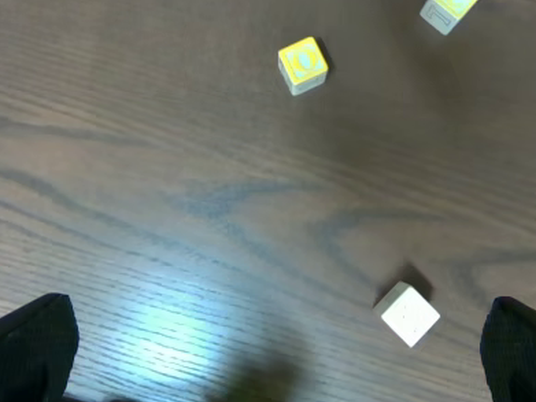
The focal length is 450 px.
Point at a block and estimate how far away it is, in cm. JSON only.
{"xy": [403, 308], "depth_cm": 31.1}
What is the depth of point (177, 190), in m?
0.354
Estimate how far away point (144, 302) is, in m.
0.340
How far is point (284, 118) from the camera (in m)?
0.362
